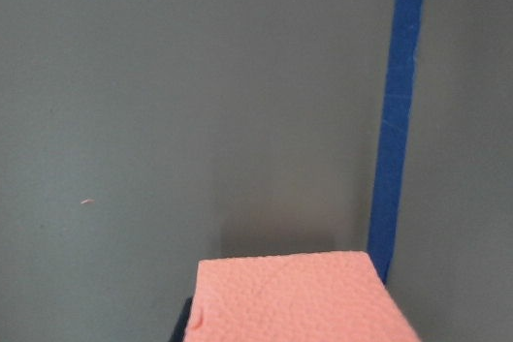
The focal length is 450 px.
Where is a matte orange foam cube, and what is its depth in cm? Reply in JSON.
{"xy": [299, 321], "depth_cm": 11.8}
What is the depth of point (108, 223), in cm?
17.3
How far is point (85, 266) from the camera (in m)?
0.175
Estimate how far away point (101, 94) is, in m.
0.167
